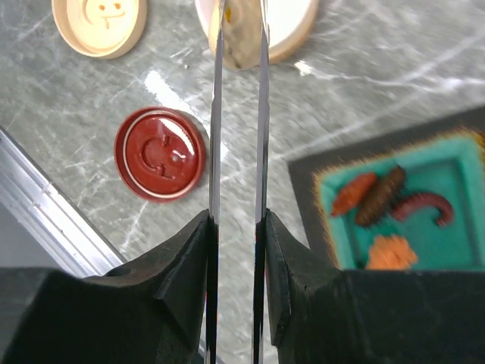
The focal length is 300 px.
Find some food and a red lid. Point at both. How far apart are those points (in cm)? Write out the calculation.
Food: pixel (352, 192), depth ≈ 31.0 cm
Red lid: pixel (159, 144), depth ≈ 37.0 cm
Offset in the image plane ≈ 22.6 cm
Depth offset = 37.0 − 31.0 = 6.0 cm
Straight-line distance = √(offset in the image plane² + depth offset²) = √(22.6² + 6.0²) = 23.4 cm
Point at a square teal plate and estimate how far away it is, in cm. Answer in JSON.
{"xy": [440, 153], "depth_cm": 29.3}
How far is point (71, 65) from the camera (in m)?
0.385
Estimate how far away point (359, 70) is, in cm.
31.0
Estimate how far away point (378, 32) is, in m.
0.300
